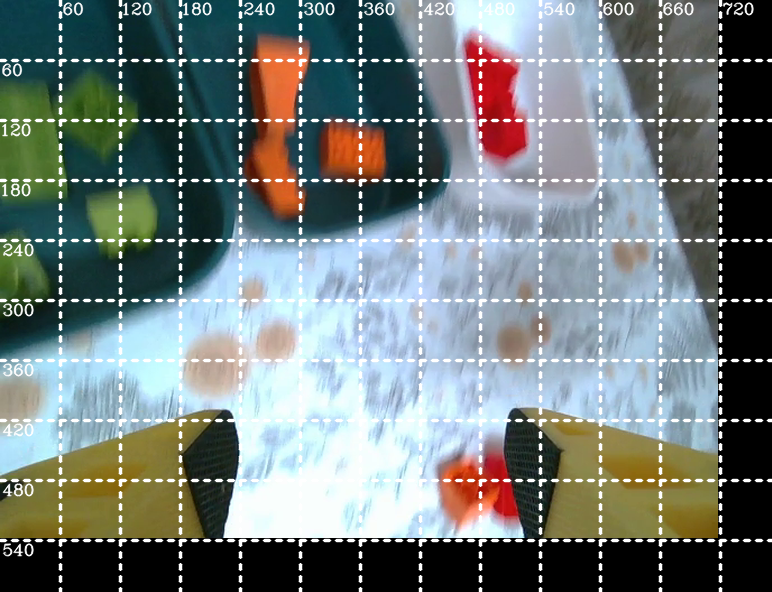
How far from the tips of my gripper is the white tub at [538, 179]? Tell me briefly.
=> I estimate 0.425 m.
